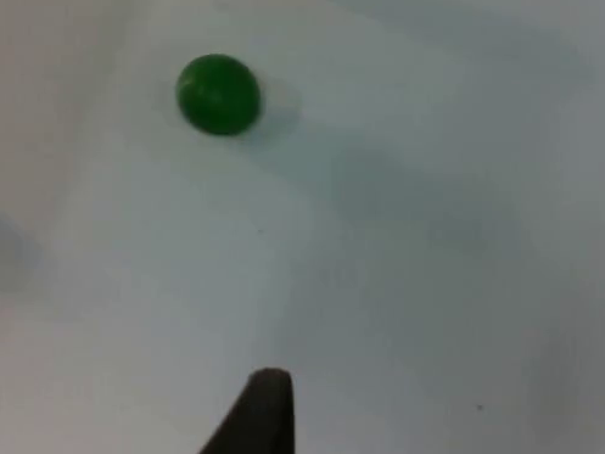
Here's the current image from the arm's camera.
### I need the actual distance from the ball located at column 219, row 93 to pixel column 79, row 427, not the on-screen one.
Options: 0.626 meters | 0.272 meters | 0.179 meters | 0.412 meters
0.179 meters

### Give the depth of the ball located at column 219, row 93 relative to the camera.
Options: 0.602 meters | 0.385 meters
0.385 meters

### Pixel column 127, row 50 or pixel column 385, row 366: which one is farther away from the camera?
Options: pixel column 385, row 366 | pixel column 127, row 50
pixel column 127, row 50

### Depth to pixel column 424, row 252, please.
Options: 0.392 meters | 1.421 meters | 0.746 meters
0.392 meters

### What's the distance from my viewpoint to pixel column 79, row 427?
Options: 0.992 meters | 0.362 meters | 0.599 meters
0.362 meters

